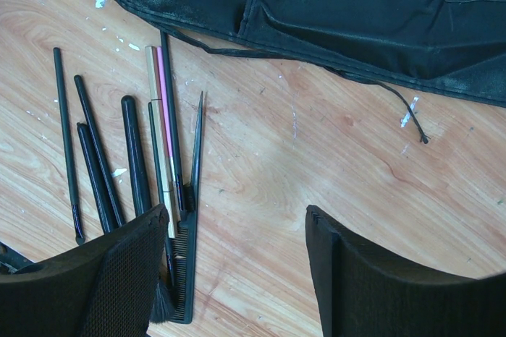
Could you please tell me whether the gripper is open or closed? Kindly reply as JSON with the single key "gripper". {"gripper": "open"}
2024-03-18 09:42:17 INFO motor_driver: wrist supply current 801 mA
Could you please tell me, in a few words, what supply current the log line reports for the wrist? 801 mA
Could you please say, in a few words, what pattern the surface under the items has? A light wood grain.
Along the line the hand is pointing, how far ahead of the fingertips does the brushes @ (138,160) lie in metres? 0.087 m from the fingertips.
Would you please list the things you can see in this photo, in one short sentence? I can see several slim black sticks and brush handles, a pink stick, a pale stick, a black comb with a pointed tail, dark fabric with a cord, and two black gripper jaws on a light surface.
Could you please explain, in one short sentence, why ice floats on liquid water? Ice floats because it is less dense than liquid water.
Figure out whether the brushes @ (138,160) lies left or right of the hand. Left, no doubt.
